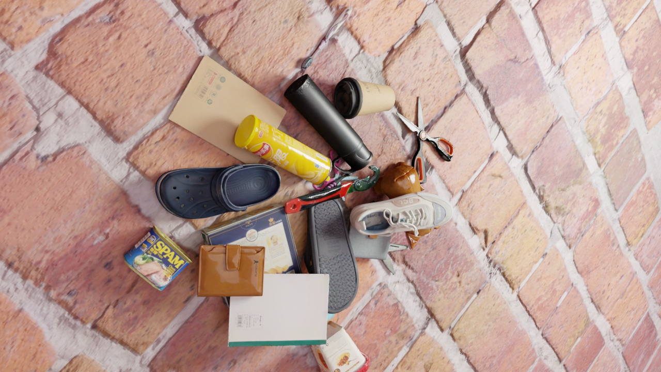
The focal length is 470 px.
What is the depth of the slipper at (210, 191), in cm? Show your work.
Opposite edges: (156, 194), (280, 186)
Real span parallel to the image plane ≈ 24.8 cm
Apparent span = √((280 − 156)² + (194 − 186)²) = 124 px
Distance from the camera = focal length × real span ÷ apparent span = 470 × 24.8 ÷ 124 = 94.0 cm
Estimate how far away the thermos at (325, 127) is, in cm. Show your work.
Opposite edges: (293, 81), (364, 167)
Real span parallel to the image plane ≈ 24.7 cm
Apparent span = √((364 − 293)² + (167 − 81)²) = 112 px
Distance from the camera = focal length × real span ÷ apparent span = 470 × 24.7 ÷ 112 = 103.7 cm
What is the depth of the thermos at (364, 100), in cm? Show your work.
Opposite edges: (333, 102), (393, 89)
Real span parallel to the image plane ≈ 14.0 cm
Apparent span = √((393 − 333)² + (102 − 89)²) = 61 px
Distance from the camera = focal length × real span ÷ apparent span = 470 × 14.0 ÷ 61 = 107.9 cm
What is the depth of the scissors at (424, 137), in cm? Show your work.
Opposite edges: (416, 98), (453, 151)
Real span parallel to the image plane ≈ 16.9 cm
Apparent span = √((453 − 416)² + (151 − 98)²) = 65 px
Distance from the camera = focal length × real span ÷ apparent span = 470 × 16.9 ÷ 65 = 122.2 cm
